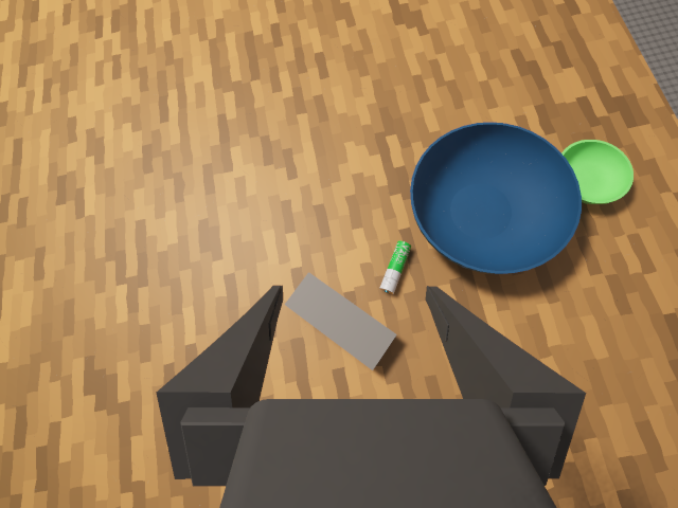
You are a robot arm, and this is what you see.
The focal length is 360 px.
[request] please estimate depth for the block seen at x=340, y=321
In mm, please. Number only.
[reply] 422
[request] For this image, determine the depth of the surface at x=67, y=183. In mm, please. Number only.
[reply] 540
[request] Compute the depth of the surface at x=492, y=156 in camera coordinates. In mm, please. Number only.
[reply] 469
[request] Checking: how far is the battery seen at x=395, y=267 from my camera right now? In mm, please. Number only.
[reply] 442
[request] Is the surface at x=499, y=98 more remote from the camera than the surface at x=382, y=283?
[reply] Yes
